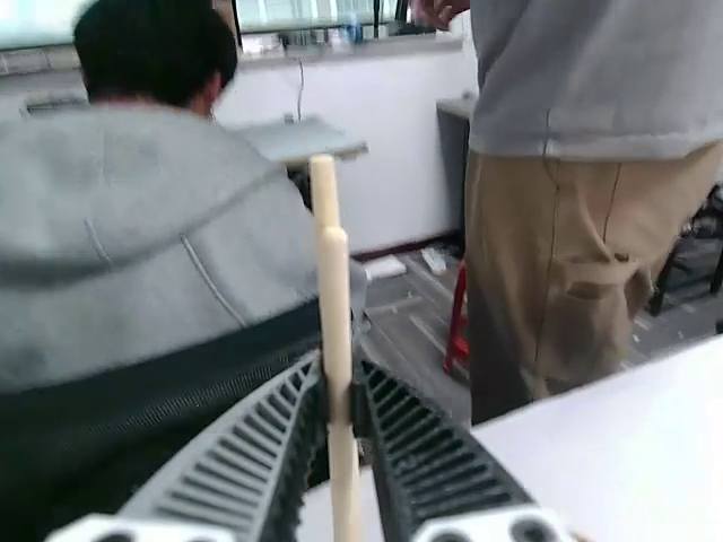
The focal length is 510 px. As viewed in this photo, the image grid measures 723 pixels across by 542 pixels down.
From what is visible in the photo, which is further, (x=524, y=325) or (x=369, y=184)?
(x=369, y=184)

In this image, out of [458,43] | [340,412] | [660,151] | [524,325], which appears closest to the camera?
[340,412]

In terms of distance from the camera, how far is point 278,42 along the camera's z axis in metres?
1.829

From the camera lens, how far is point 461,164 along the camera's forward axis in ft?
6.747

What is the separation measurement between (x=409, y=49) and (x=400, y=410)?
194.9 cm

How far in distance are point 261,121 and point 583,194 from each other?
144.9 centimetres

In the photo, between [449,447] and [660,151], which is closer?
[449,447]

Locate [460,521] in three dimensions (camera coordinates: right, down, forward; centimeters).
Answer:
(1.5, 3.8, 7.8)

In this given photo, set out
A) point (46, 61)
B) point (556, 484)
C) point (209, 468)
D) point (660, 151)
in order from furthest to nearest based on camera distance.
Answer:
point (46, 61), point (660, 151), point (556, 484), point (209, 468)

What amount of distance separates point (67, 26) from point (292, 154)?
84.0 centimetres

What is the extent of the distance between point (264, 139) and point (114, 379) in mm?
1337

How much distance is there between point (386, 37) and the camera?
194.1 centimetres

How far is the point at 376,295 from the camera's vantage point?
187.1cm

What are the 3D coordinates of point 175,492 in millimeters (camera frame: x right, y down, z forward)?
(-30, 36, 84)

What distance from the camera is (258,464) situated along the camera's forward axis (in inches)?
3.58

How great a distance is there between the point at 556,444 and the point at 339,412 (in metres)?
0.401

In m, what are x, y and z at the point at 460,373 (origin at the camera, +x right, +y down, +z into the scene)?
(0.289, 0.297, 1.495)

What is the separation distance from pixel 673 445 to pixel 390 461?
0.470m

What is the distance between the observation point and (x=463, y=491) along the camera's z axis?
0.085 m

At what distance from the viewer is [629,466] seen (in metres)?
0.440

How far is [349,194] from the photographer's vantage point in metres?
1.934

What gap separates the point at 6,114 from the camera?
155.0 cm

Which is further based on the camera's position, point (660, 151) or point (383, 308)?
point (383, 308)
